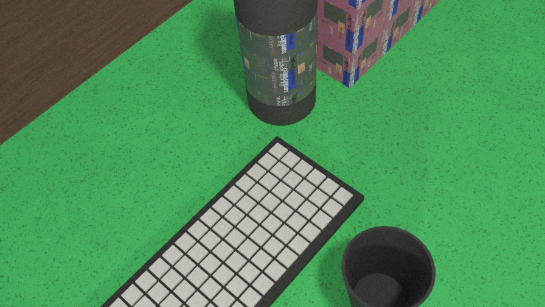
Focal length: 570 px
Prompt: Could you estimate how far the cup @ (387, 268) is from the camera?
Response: Around 588 mm.

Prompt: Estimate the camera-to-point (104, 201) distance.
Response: I'd say 667 mm.

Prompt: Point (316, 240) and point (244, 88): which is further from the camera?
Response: I'd go with point (244, 88).

